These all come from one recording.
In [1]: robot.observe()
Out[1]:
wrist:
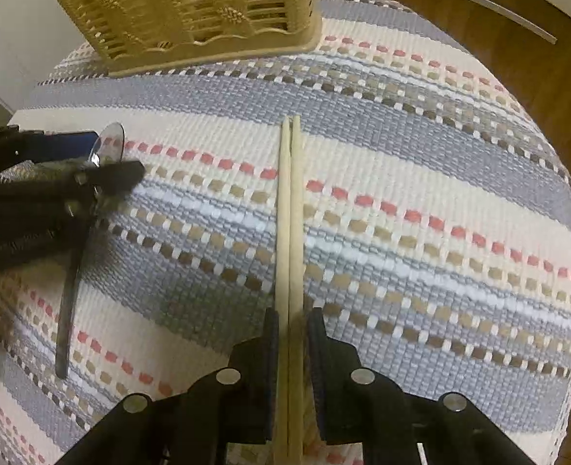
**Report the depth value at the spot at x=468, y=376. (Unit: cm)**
12.3 centimeters

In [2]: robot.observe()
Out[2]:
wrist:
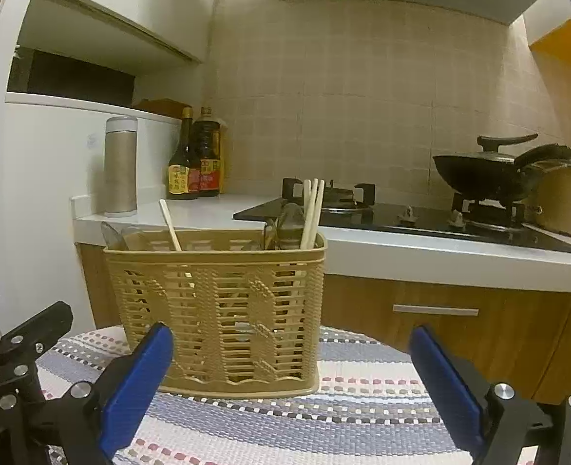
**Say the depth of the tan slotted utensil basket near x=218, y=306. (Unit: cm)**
23.3 centimeters

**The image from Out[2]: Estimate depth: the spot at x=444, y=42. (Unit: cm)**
79.0 centimeters

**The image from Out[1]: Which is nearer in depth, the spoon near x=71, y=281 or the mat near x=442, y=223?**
the mat

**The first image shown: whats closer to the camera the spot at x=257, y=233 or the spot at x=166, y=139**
the spot at x=257, y=233

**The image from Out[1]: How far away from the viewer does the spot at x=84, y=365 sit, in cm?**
15.0 centimeters

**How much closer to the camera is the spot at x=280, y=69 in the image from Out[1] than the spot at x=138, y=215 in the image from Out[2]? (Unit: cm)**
37.8 centimeters

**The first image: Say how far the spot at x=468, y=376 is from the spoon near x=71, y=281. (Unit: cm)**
25.5 centimeters

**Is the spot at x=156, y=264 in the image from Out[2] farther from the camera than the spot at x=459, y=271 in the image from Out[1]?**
yes

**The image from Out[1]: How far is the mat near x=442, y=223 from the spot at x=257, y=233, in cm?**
10.1 centimeters

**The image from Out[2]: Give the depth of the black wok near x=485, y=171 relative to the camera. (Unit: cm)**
54.6 centimeters

